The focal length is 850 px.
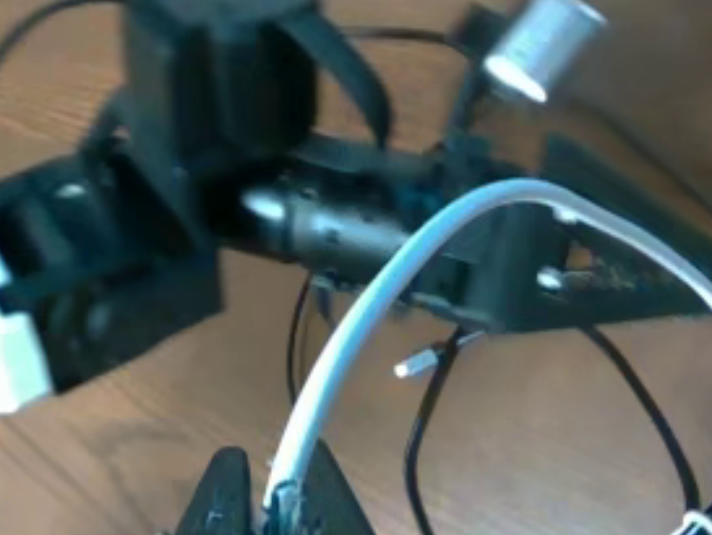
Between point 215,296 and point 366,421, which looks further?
point 366,421

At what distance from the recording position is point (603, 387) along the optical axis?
47.1 cm

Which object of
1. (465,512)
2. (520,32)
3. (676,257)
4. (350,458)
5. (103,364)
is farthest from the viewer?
(350,458)

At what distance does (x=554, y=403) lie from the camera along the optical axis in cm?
48.1

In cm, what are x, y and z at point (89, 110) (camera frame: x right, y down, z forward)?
(-24.4, -14.3, 74.5)

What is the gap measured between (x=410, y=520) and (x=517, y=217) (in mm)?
284

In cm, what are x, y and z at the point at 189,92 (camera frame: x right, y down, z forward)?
(-5.7, -5.9, 27.9)

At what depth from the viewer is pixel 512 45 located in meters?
0.323

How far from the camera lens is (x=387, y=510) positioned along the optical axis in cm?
51.1

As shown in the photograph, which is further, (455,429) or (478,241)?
(455,429)

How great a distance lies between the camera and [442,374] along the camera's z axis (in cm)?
51.3

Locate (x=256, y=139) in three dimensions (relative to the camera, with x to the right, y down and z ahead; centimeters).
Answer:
(-3.6, -4.6, 30.4)

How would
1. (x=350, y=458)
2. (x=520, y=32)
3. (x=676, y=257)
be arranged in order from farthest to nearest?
(x=350, y=458) → (x=520, y=32) → (x=676, y=257)

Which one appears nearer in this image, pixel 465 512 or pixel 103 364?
pixel 103 364

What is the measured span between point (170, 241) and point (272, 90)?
2.56 inches

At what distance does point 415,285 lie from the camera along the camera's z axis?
0.295 meters

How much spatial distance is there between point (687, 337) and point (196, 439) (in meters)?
0.321

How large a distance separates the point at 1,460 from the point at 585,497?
0.471m

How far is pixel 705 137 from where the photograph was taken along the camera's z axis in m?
0.478

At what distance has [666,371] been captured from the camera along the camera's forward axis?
459mm

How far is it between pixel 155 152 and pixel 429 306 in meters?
0.112

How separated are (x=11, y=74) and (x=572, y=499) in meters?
0.668

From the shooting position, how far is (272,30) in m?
0.277
